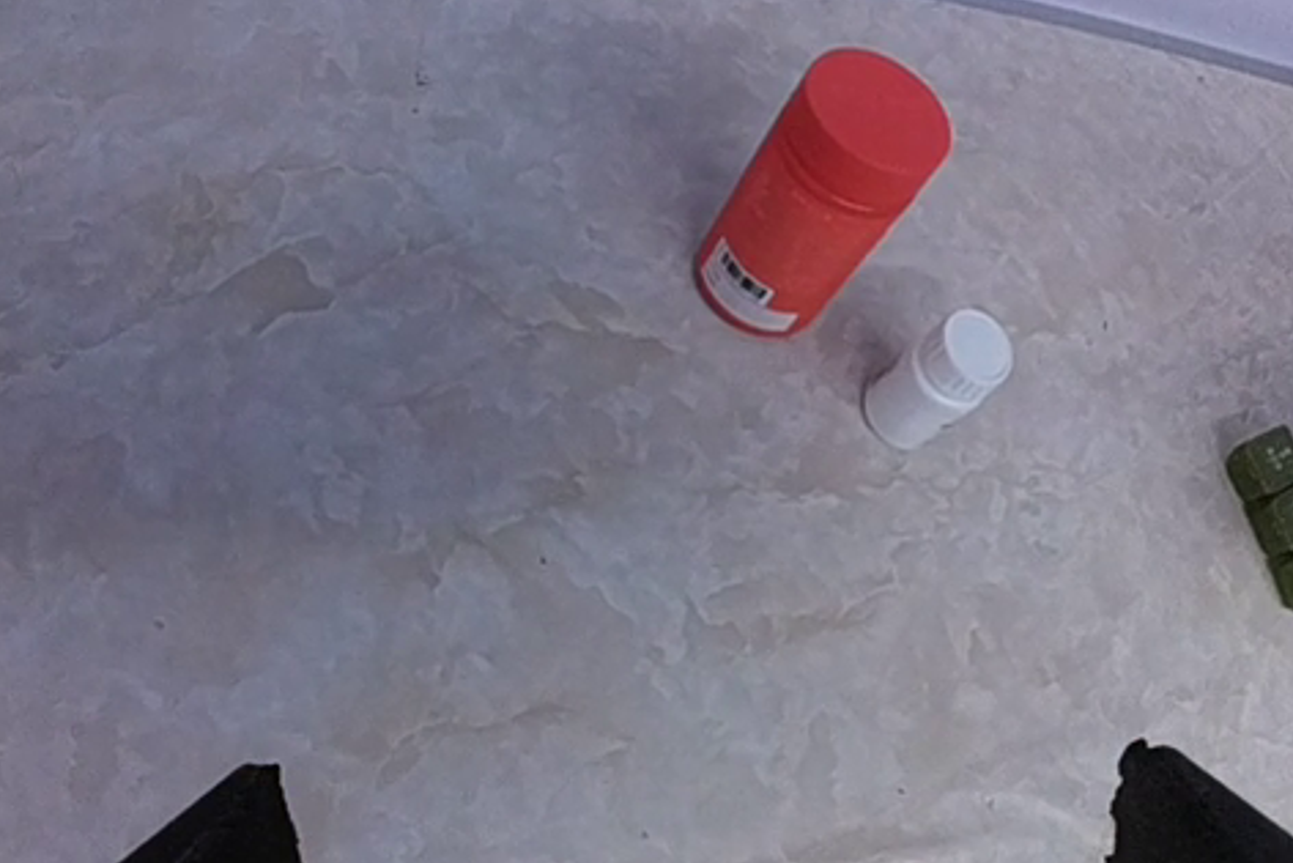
Measured across, the small white-capped bottle at (960,363) comes to 3.0 cm.
Between the green pillbox at (1266,464) and the small white-capped bottle at (960,363), the one lying at greater depth is the green pillbox.
